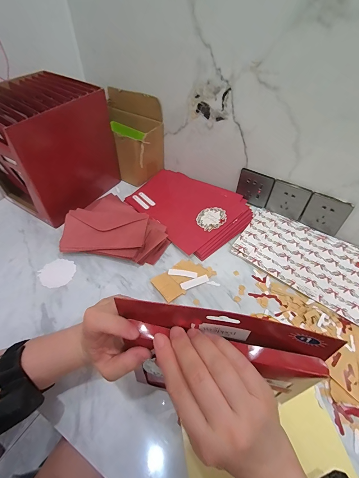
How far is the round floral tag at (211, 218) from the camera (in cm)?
58.1
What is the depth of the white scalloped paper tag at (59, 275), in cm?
50.4
